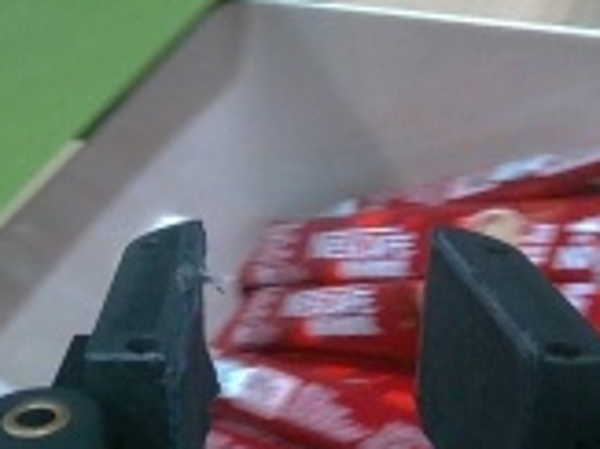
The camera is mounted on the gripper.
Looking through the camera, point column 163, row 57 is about 0.207 m away.
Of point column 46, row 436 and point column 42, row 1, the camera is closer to point column 46, row 436.
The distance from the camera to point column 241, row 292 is 0.266 m.
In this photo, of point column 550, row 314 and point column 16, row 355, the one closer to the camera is point column 550, row 314.
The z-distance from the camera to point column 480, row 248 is 0.099 m.
